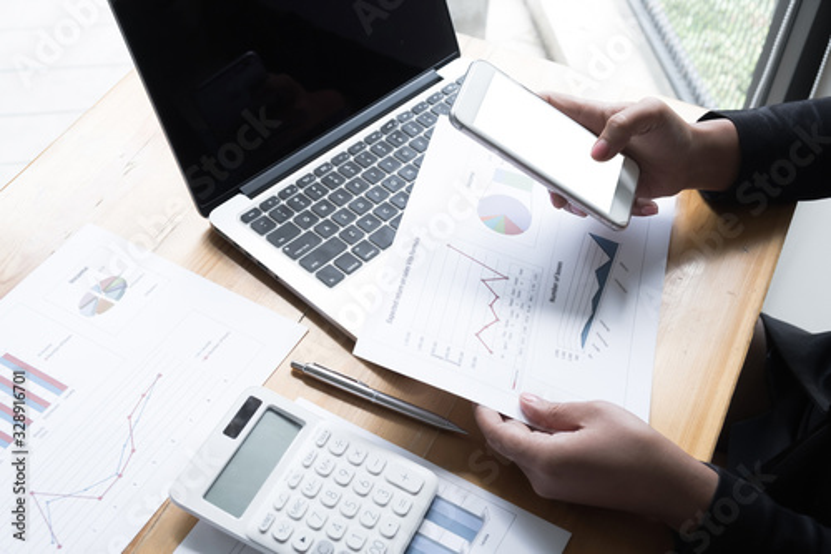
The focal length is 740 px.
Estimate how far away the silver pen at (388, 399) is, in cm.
56.0
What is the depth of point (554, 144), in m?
0.626
